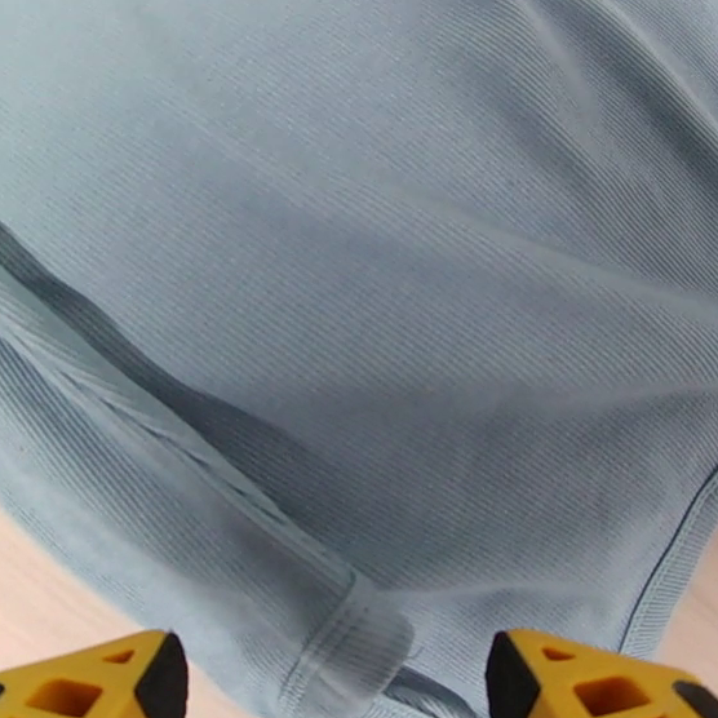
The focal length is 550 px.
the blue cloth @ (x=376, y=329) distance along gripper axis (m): 0.06
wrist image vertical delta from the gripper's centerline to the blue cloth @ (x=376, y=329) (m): 0.04 up
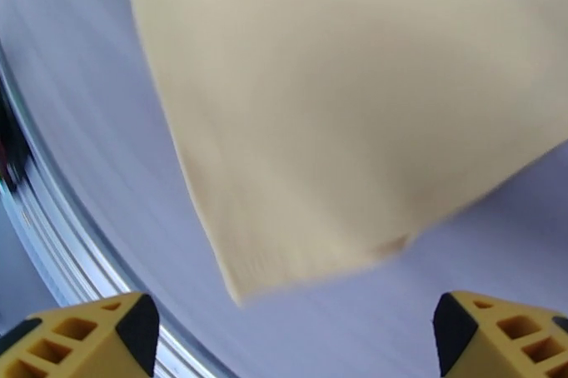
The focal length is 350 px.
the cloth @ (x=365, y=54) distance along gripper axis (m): 0.11
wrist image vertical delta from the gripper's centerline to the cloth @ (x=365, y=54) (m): 0.05 up
